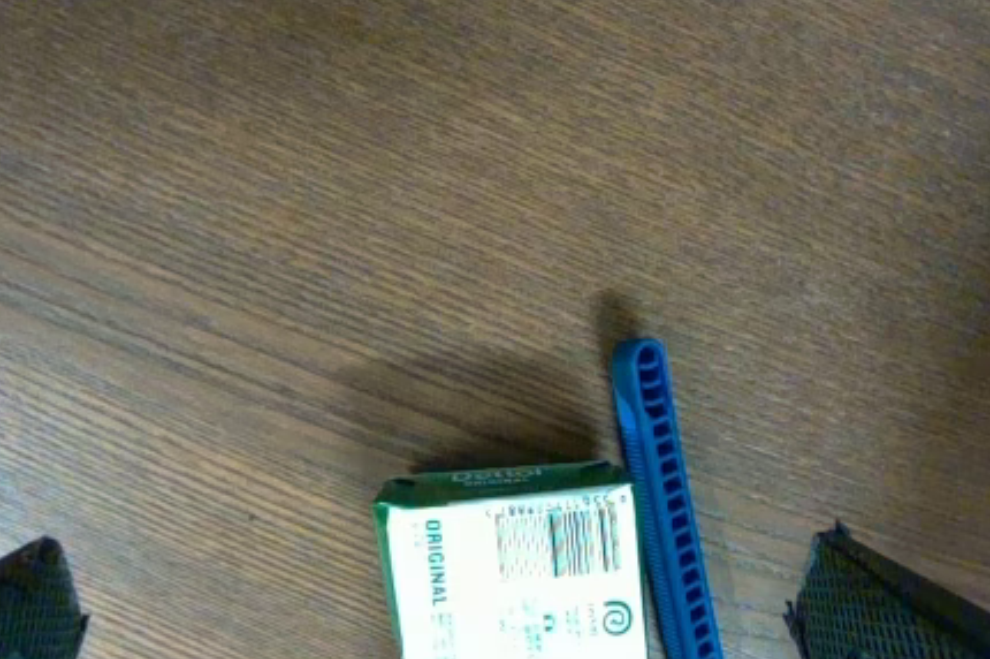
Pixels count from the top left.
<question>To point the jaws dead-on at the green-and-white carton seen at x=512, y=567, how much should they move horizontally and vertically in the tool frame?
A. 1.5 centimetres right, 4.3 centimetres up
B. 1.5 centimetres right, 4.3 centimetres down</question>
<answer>B.</answer>
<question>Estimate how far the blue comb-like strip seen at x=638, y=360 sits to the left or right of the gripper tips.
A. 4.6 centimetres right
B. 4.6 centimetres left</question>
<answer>A.</answer>
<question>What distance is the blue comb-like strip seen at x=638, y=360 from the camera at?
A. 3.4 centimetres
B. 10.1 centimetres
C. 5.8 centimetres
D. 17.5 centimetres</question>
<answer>D.</answer>
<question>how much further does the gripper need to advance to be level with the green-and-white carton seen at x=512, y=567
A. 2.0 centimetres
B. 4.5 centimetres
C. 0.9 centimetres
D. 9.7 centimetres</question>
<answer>B.</answer>
